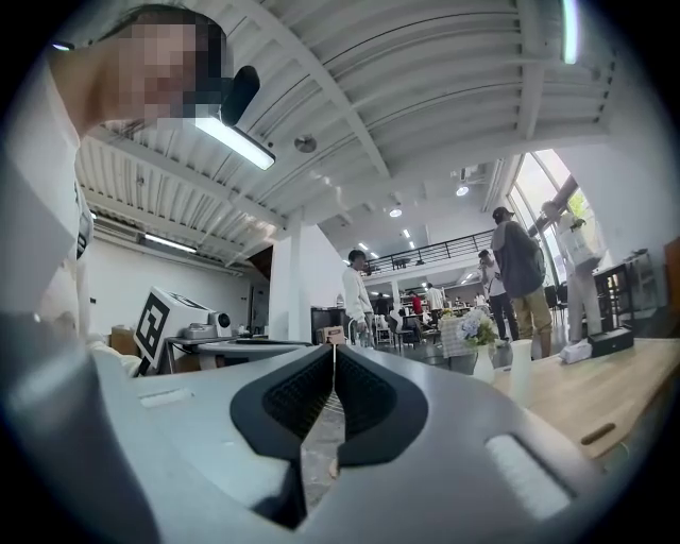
In the comparison between the point at (327, 350) and the point at (414, 164), the closer to the camera is the point at (327, 350).
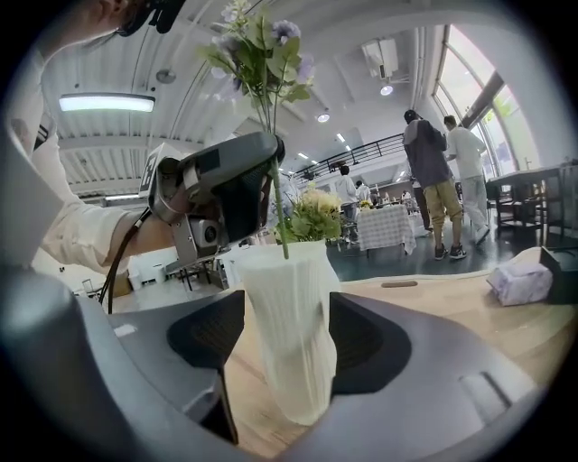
In the comparison between the point at (354, 263) and the point at (191, 241), the closer to the camera is the point at (191, 241).
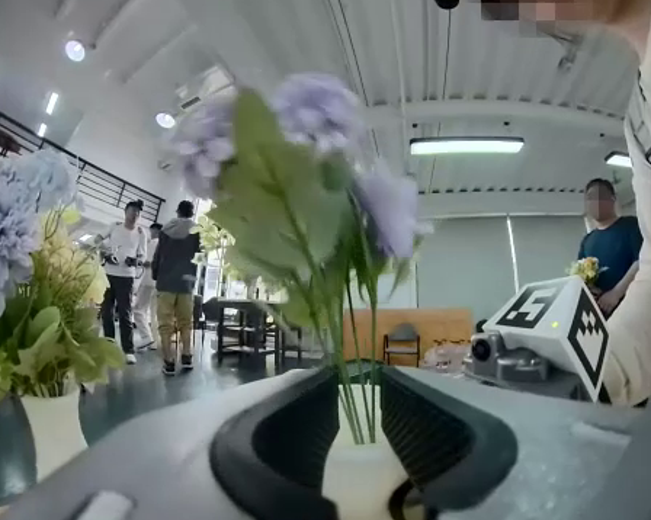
In the comparison between the point at (426, 254) and the point at (407, 347), the closer to the camera is the point at (407, 347).
